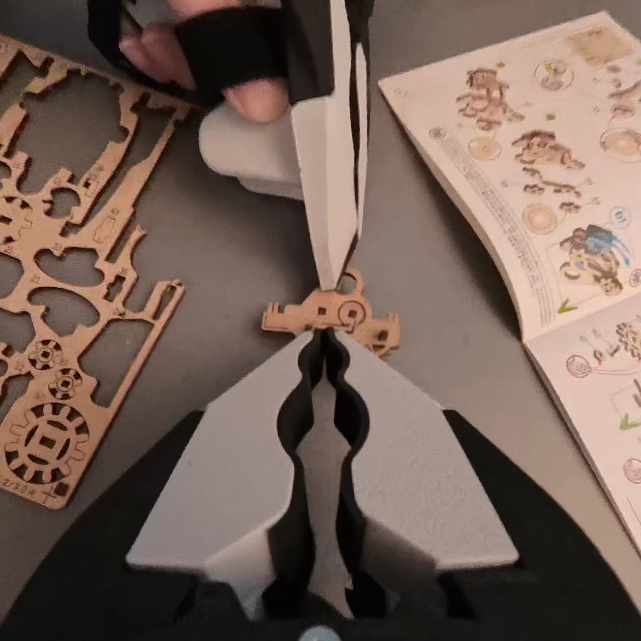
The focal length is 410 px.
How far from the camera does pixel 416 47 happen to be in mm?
234

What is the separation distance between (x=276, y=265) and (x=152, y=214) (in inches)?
2.40

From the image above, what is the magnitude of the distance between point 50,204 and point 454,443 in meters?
0.198

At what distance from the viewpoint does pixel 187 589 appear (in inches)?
2.23

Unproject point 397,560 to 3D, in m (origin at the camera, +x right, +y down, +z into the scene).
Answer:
(0.013, 0.040, 0.063)

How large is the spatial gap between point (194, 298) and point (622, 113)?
0.222m

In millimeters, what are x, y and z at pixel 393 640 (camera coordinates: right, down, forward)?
(9, 40, 46)

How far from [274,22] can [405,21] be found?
0.425ft

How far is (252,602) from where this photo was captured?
6.9 cm

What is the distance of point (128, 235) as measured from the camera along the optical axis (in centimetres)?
18.9

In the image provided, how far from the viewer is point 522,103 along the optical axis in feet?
0.707

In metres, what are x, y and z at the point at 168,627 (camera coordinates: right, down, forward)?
(-0.021, 0.043, 0.052)

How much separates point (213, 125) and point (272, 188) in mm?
35

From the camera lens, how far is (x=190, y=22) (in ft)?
0.473

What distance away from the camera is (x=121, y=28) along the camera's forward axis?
185 mm

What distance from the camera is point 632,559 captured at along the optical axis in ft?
0.485

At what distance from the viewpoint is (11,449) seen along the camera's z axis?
0.151 m
